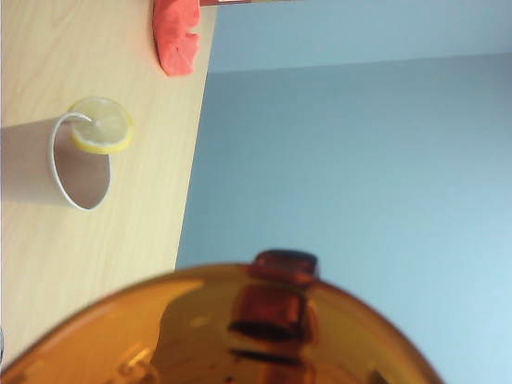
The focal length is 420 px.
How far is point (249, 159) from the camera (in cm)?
218.6
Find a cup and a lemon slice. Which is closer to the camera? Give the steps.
Cup: at (46, 171), depth: about 29.6 cm
Lemon slice: at (106, 134), depth: about 34.1 cm
Comparison: 29.6 < 34.1
Closer to the camera: cup
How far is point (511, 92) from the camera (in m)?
2.181
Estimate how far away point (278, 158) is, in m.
2.168
